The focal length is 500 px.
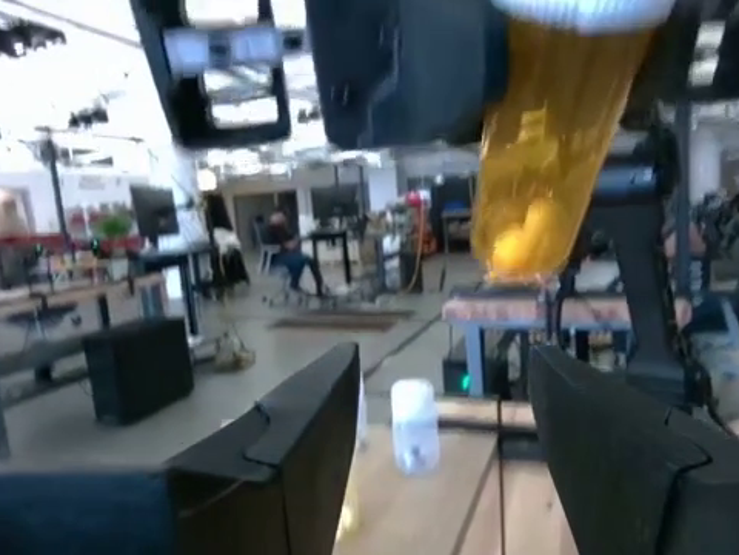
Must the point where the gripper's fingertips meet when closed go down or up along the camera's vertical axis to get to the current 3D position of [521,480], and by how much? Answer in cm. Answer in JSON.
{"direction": "down", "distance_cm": 23.4}

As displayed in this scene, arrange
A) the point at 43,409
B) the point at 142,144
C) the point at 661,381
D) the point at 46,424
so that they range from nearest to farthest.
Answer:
the point at 661,381 < the point at 46,424 < the point at 43,409 < the point at 142,144

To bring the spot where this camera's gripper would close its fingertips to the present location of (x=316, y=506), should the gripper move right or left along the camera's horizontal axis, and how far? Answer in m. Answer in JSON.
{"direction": "left", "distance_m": 0.026}

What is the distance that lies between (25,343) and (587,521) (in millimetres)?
3889

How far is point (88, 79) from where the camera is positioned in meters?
4.832

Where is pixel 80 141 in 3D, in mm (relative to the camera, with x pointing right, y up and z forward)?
(-2593, 1232, 4693)

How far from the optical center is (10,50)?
4.464 meters

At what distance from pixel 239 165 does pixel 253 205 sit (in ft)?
1.406

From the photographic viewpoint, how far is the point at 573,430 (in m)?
0.083

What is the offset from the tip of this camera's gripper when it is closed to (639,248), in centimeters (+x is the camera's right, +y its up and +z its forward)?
(29.0, 5.3, 43.7)

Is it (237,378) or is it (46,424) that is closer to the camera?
(46,424)

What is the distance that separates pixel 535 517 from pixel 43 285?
3.731 m

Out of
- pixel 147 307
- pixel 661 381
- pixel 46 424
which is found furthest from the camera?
pixel 147 307

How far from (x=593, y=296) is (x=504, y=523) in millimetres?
1249

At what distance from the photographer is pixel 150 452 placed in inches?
108.79

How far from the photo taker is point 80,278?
11.865 ft

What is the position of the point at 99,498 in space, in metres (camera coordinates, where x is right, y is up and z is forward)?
(-0.019, -0.015, 0.036)

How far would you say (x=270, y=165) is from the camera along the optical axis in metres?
5.246

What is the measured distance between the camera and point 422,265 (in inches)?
206.67

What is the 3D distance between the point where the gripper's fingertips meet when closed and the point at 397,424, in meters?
0.297

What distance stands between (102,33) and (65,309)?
2387 millimetres

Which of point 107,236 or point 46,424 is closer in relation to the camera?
point 46,424

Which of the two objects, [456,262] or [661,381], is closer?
[661,381]

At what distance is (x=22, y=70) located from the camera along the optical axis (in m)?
4.545

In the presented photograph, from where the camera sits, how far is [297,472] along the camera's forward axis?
0.206 feet

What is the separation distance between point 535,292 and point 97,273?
3.158 metres

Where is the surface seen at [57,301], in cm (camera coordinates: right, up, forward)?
(-188.5, -14.5, 316.1)
